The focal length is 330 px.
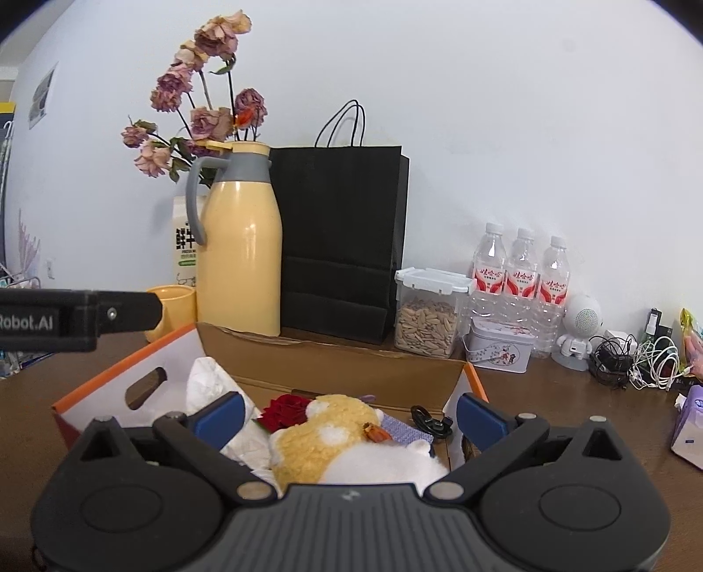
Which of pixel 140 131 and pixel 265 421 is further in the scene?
pixel 140 131

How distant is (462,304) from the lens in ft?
1.58

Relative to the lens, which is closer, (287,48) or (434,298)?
(434,298)

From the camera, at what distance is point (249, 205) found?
0.43 meters

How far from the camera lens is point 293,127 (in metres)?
0.60

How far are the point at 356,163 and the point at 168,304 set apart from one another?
1.205ft

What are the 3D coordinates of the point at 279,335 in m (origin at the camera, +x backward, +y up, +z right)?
(-0.545, -0.030, -0.124)

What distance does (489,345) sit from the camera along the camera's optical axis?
47.7cm

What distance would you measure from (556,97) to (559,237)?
28.7 cm

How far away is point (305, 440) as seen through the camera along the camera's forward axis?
195mm

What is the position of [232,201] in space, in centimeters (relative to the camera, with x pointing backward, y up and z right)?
(-42.2, 16.5, -17.1)

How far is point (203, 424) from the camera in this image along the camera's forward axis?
0.310ft

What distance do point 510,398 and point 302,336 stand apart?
13.69 inches

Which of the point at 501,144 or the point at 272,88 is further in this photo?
the point at 272,88

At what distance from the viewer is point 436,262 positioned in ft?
1.98

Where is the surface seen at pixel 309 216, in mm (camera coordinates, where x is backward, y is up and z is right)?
(-543, 175, -74)

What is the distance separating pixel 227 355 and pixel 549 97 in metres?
0.72

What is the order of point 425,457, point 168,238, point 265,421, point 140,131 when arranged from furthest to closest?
point 168,238 → point 140,131 → point 265,421 → point 425,457

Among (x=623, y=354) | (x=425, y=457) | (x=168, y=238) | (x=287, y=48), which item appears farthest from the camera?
(x=168, y=238)

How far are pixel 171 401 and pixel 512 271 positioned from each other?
21.32 inches

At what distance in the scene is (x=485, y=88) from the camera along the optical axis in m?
0.47

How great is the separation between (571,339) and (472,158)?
1.268 feet

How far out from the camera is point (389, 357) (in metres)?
0.34
